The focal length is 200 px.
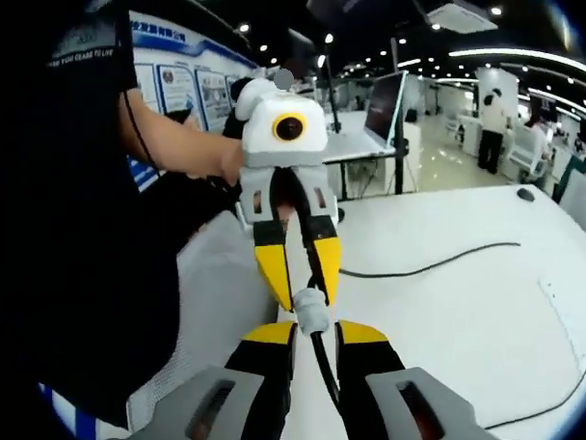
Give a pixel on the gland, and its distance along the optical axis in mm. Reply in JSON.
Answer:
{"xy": [310, 313], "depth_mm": 112}

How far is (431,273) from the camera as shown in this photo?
32.1cm

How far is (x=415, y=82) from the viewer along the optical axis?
3709 mm

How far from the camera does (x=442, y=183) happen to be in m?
2.110

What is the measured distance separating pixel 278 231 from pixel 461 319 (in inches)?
13.08

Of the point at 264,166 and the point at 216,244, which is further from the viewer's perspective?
the point at 216,244

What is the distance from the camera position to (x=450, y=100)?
3.236 m

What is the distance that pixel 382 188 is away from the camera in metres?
2.117

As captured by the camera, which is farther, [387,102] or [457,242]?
[387,102]

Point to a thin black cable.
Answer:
[325,365]

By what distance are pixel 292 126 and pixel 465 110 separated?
18.191ft

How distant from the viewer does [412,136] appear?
156.9 cm

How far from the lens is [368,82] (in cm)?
424.3

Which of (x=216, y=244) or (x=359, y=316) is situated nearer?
(x=359, y=316)

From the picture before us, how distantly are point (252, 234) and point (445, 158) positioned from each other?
3961mm

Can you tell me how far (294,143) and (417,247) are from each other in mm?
371

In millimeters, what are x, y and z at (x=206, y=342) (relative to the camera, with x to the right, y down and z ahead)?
(-127, 173, 237)

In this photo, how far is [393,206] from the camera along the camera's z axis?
1.765ft

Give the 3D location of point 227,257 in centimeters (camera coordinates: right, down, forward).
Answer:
(-11.5, 6.5, 34.4)
